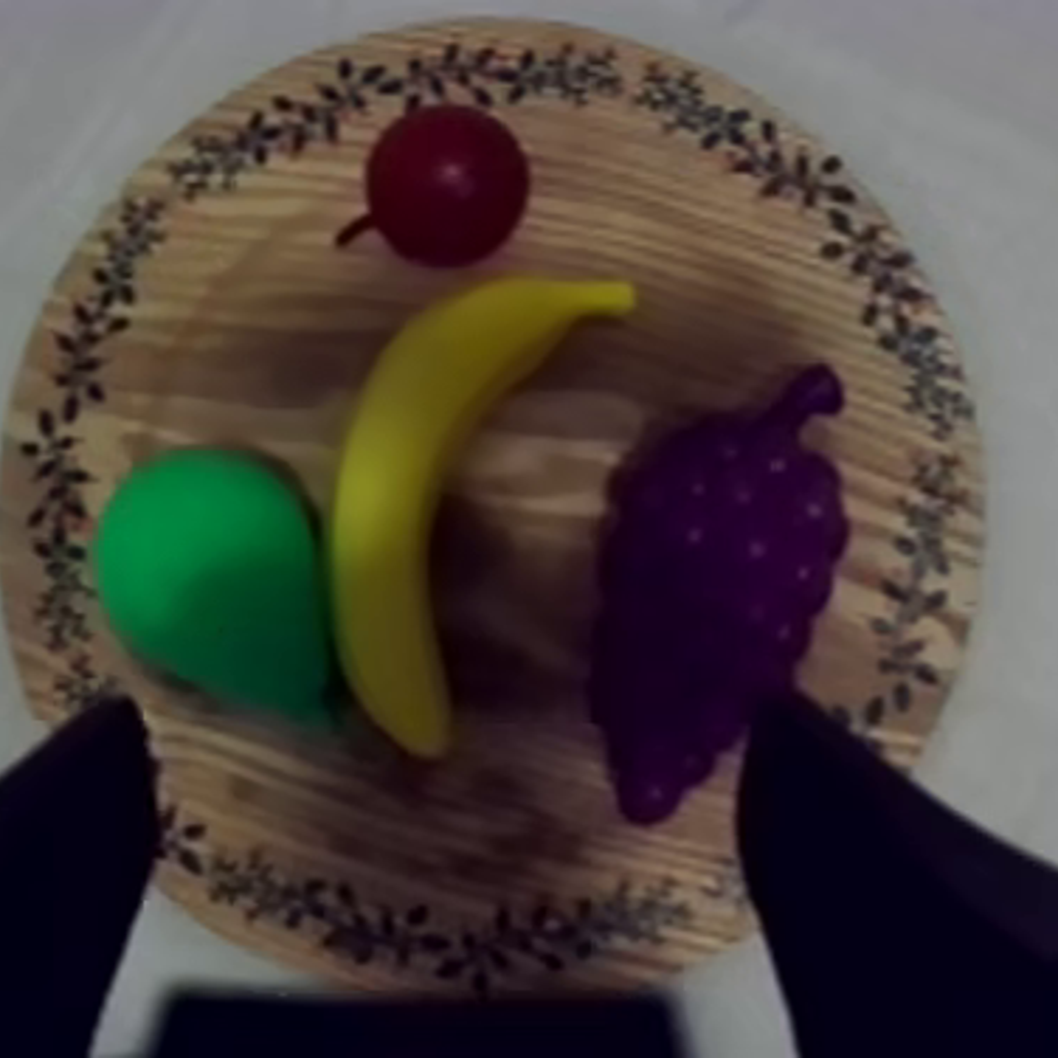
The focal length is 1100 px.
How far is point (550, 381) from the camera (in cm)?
32.7
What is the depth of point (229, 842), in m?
0.320
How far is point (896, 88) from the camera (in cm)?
32.6
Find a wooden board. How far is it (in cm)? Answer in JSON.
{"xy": [454, 876], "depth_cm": 31.7}
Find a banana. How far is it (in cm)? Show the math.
Position in the image: (468, 347)
Edge pixels: (354, 689), (526, 279)
Size in pixels = sqrt((526 - 354)^2 + (689 - 279)^2) = 445 px
Actual size: about 12.5 cm
Depth = focal length * actual size / size in pixels = 1100 * 12.5 / 445 = 30.9 cm
